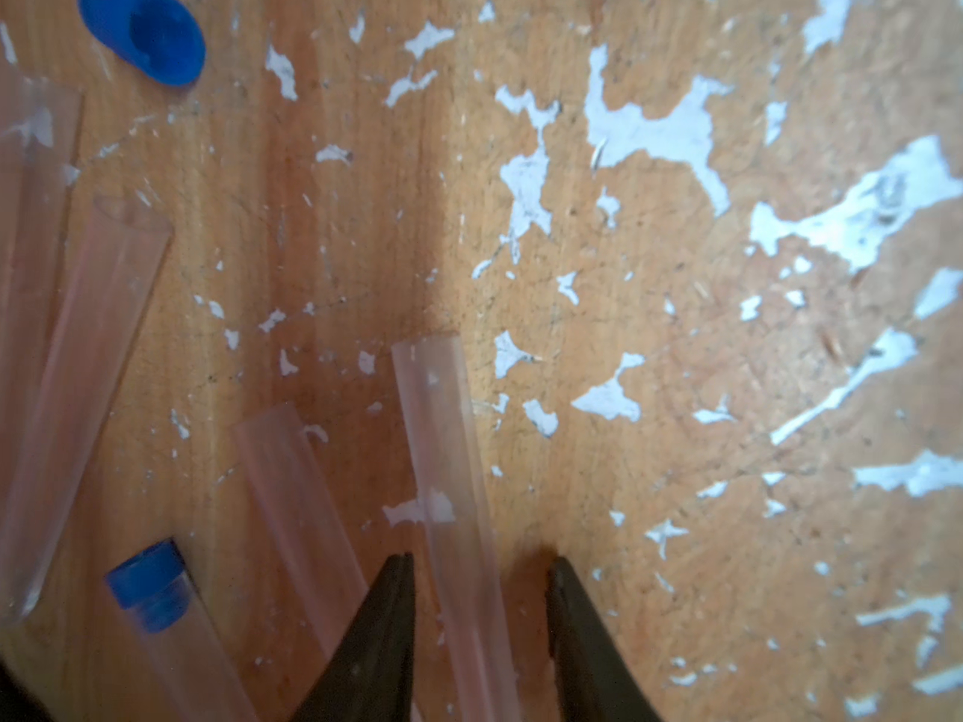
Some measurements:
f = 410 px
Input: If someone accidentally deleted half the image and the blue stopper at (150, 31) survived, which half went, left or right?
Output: Right
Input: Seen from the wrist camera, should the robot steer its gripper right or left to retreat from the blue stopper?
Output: Right
